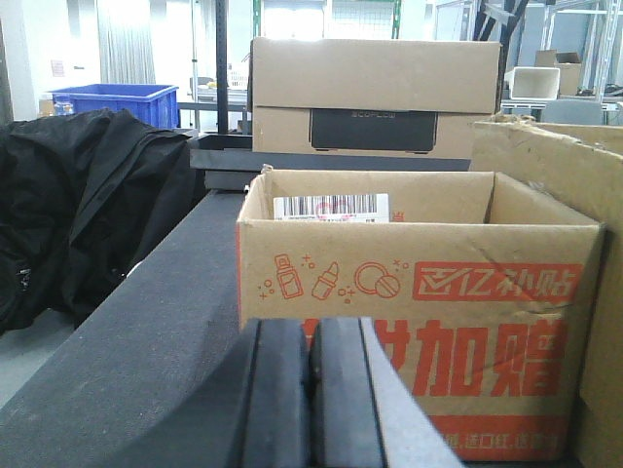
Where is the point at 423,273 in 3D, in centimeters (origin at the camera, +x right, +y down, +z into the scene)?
(6.8, 3.4, 26.5)

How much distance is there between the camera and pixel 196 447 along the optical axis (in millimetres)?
63

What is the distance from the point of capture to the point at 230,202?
0.918 m

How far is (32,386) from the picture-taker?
365 mm

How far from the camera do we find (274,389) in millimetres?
77

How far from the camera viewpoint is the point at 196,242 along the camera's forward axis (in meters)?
0.685

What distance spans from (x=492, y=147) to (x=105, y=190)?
2.871ft

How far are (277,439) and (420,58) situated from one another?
907mm

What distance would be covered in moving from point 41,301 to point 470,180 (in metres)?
1.061

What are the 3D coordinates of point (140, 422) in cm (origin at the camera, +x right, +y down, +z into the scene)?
(-10.7, 14.2, 32.5)

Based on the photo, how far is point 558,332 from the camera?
27.5 cm

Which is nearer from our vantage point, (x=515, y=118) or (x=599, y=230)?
(x=599, y=230)

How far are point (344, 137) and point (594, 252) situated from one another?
27.63 inches

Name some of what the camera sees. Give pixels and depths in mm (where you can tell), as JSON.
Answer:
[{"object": "black label", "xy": [374, 131], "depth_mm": 928}, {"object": "black jacket", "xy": [89, 205], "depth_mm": 1047}, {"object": "blue crate", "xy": [112, 97]}, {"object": "red-and-white printed box", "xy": [487, 323], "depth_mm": 273}]

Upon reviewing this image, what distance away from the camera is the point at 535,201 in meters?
0.332

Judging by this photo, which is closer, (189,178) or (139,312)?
(139,312)

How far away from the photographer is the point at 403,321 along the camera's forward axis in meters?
0.273
